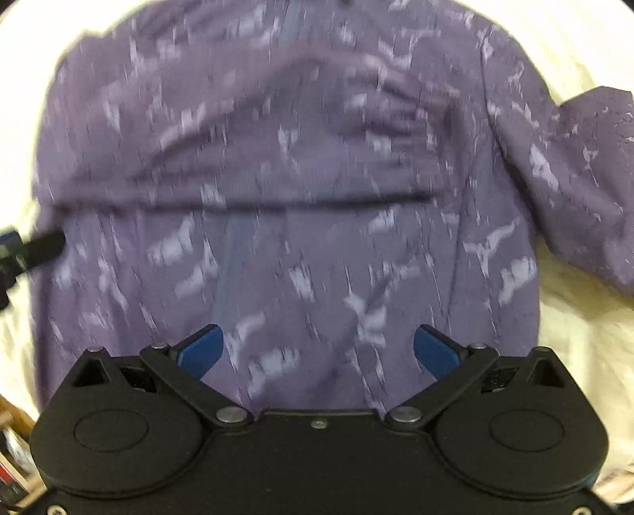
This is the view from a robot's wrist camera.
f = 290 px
Does point 263,250 lie beyond 10 inches of the camera?

Nope.

Please compute the straight-line distance between point 514,71 and point 86,250.

16 inches.

How much distance separates the camera from point 418,281?

7 inches.

Next, the distance between point 418,281 and point 234,159.

6 inches.

What's the distance to point 497,226 from the camera position?

7 inches.

What's the straight distance from point 263,250 over to point 438,290?

5 inches.

What's the range from the camera to point 514,71?

7 inches.

What depth would a depth sensor at the camera report for point 86,250?

8 inches.

